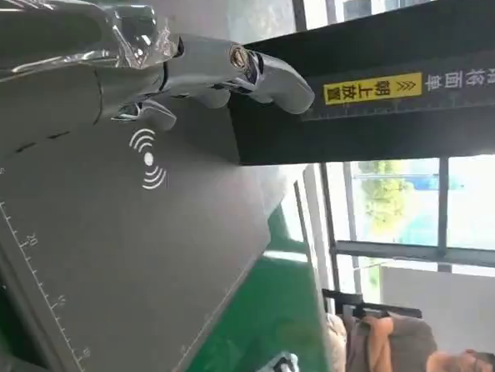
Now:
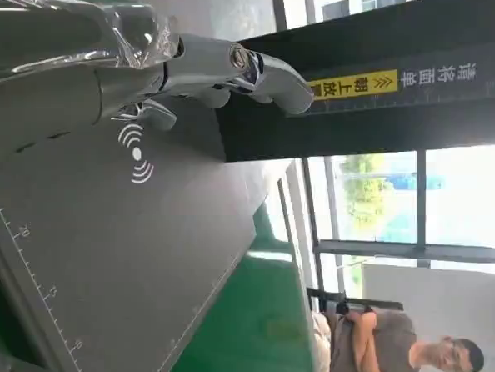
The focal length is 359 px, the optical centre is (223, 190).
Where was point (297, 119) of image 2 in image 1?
[313, 123]
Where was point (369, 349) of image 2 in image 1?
[384, 354]
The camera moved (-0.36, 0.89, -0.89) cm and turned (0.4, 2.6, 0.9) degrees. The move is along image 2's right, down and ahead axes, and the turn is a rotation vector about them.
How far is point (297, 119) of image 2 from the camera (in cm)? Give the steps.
In image 1: (313, 123)
Lens distortion: small
With the camera's turn undone = (313, 123) rotated by (-0.4, -2.6, -0.9) degrees = (295, 125)
Parallax in y = 125 - 119 = 6 px, too small to triangulate
Depth: about 43.1 cm
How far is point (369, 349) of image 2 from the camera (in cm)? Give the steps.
In image 1: (384, 354)
Lens distortion: small
With the camera's turn undone = (384, 354) rotated by (-0.4, -2.6, -0.9) degrees = (368, 351)
Parallax in y = 351 - 349 = 2 px, too small to triangulate
Depth: about 176.2 cm
